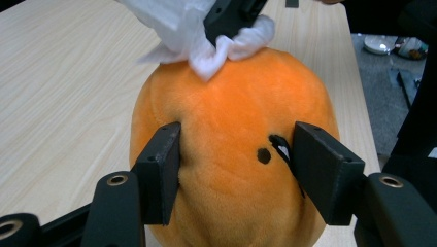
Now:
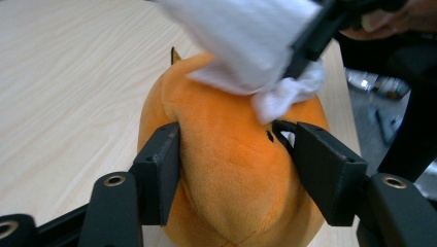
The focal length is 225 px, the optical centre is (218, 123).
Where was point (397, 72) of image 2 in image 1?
[409, 30]
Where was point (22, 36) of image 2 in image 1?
[27, 43]
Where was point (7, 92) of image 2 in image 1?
[21, 98]
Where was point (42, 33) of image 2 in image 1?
[45, 38]
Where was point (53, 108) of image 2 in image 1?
[62, 108]
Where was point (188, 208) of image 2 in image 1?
moved
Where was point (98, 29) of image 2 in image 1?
[96, 26]
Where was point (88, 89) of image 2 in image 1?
[92, 86]
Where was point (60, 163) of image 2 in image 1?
[73, 157]
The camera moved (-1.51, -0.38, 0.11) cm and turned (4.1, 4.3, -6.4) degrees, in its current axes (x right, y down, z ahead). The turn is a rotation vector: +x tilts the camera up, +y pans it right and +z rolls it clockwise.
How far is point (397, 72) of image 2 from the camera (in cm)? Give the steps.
In image 1: (409, 30)
Lens distortion: small
With the camera's turn undone = (409, 30) rotated by (-4.1, -4.3, 6.4) degrees = (385, 72)
Shift in x = 385 − 397 = -12 px
Pixels from centre = 385 − 218 = 167 px
Depth = (focal length × move right − pixels from centre × move ahead) / shift = (225 × (-1.51) − 167 × 0.11) / (-12) = (-339.75 − 18.37) / (-12) = -358.12 / (-12) = 29.8 cm
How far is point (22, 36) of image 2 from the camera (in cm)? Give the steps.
In image 1: (27, 43)
Lens distortion: small
With the camera's turn undone = (27, 43) rotated by (-4.1, -4.3, 6.4) degrees = (12, 34)
Shift in x = 12 − 22 = -10 px
Pixels from centre = 12 − 218 = -206 px
Depth = (focal length × move right − pixels from centre × move ahead) / shift = (225 × (-1.51) − (-206) × 0.11) / (-10) = (-339.75 − (-22.66)) / (-10) = -317.09 / (-10) = 31.7 cm
